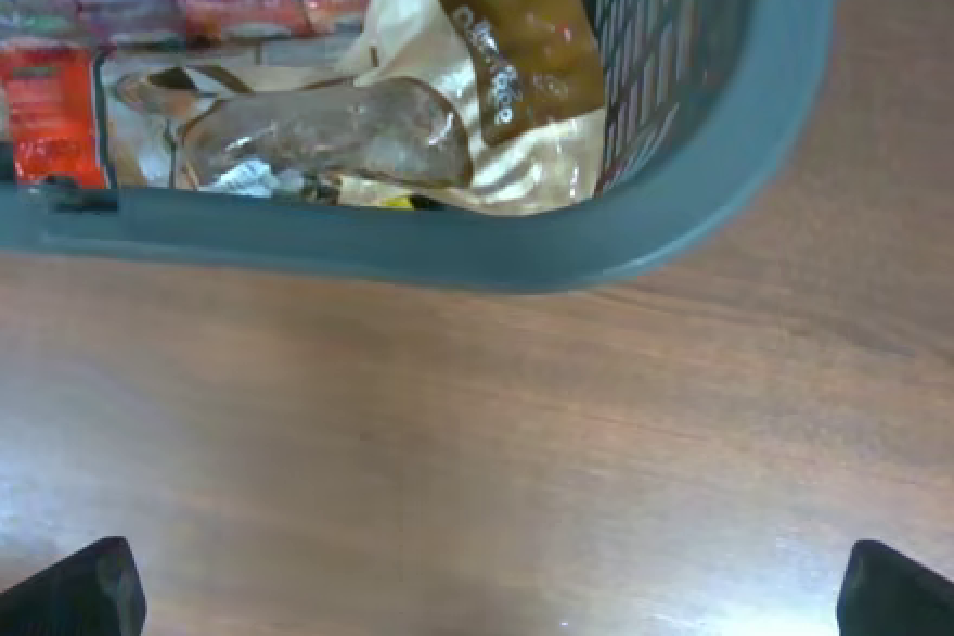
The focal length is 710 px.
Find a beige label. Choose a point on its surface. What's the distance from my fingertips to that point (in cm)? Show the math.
Where the fingertips would meet: at (490, 575), depth ≈ 9.5 cm
Beige label: at (514, 14), depth ≈ 28.6 cm
Ahead = object depth - fingertip depth = 28.6 - 9.5 = 19.1 cm
Right of the fingertips ≈ 0.9 cm
Down from the fingertips ≈ -15.8 cm
Total distance = √(ahead² + right² + down²) = √(19.1² + 0.9² + (-15.8)²) = 24.8 cm
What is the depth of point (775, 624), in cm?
40.9
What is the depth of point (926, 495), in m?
0.41
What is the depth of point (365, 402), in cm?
43.4
